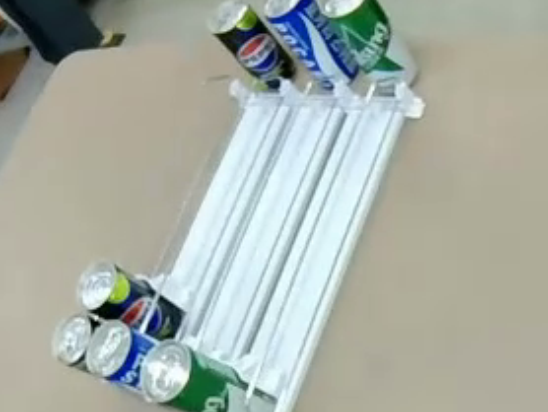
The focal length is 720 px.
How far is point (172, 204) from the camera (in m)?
0.840
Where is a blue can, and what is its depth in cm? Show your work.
Location: (119, 349)
Opposite edges: (109, 379), (129, 327)
Apparent size = √((129 − 109)² + (379 − 327)²) = 56 px
True size ≈ 4.7 cm
Depth = focal length × true size / apparent size = 720 × 4.7 / 56 = 60.4 cm
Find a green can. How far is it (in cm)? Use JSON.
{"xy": [180, 379], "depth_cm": 55.0}
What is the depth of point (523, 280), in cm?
60.0
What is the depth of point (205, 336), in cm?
72.9
